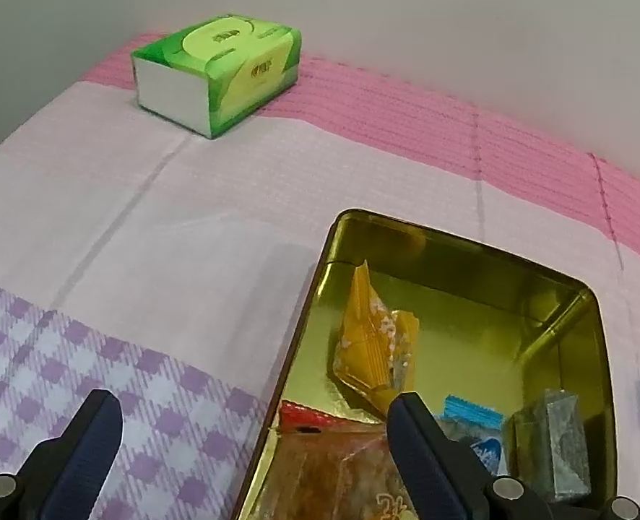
Q1. Of point <441, 179> and point <314, 349>, which one is farther from the camera?
A1. point <441, 179>

Q2. What's the range from the camera to point <342, 162>, in cm? Just the number.
A2. 37.0

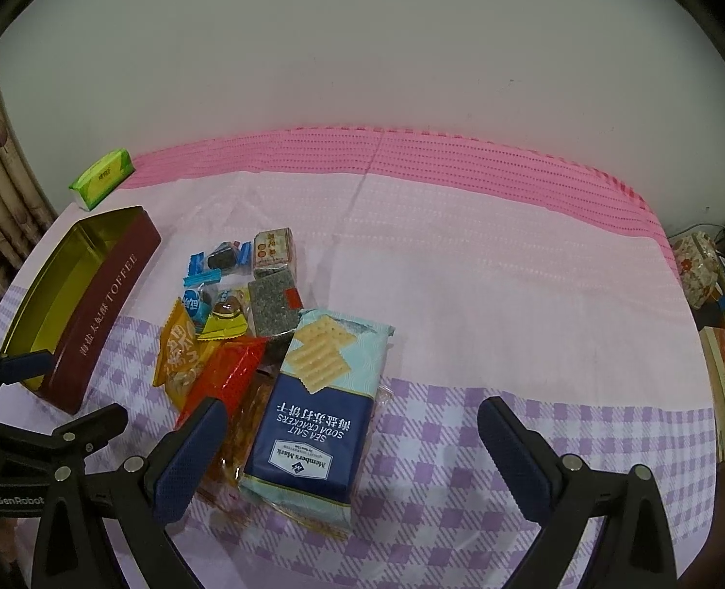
Q3. Of point <551, 461> and point <410, 200>, which one is farther from the camera?
A3. point <410, 200>

Q4. What's the range from the camera to point <445, 348>, in cm? Just the number.
A4. 20.5

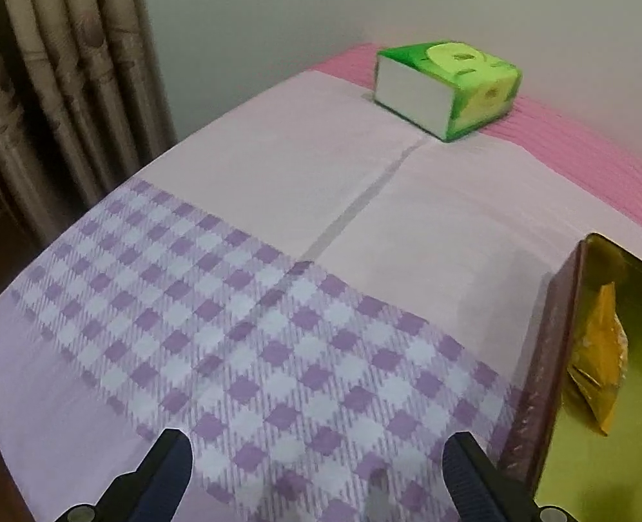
Q5. Of point <252, 28> and point <457, 423>, which one is farther from the camera?
A5. point <252, 28>

Q6. What's the range from the camera to point <31, 57>, in cm? Just the number.
A6. 54.2

